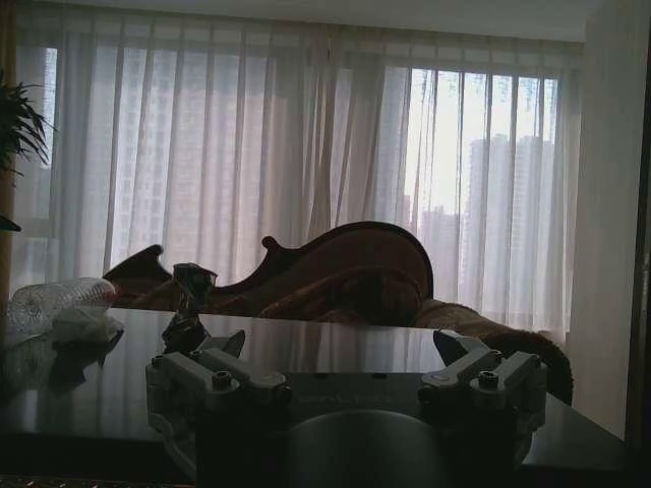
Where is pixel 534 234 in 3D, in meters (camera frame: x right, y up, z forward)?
(1.380, 0.080, 2.561)

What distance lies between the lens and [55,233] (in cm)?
249.1

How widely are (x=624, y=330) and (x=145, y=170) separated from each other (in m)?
2.68

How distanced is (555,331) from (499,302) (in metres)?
0.43

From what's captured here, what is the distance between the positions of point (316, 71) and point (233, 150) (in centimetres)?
73.5

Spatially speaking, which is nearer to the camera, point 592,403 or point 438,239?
point 592,403

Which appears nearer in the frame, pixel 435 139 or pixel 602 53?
pixel 602 53

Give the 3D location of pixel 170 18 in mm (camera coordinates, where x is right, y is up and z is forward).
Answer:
(-955, 1447, 2502)

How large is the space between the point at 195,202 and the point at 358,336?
7.068 ft

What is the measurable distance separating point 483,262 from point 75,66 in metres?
2.87

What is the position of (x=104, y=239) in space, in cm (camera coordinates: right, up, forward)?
(-136.5, 4.6, 249.5)

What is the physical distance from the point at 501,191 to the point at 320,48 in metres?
1.48

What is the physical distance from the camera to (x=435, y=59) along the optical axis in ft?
8.45

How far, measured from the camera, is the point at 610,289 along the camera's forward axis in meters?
1.79

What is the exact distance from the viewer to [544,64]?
2.59 metres

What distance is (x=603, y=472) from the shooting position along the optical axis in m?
0.25

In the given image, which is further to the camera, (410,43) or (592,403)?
(410,43)

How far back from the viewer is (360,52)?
8.406 feet

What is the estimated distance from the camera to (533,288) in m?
2.57

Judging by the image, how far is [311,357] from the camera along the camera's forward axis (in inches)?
17.42

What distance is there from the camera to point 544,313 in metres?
2.58
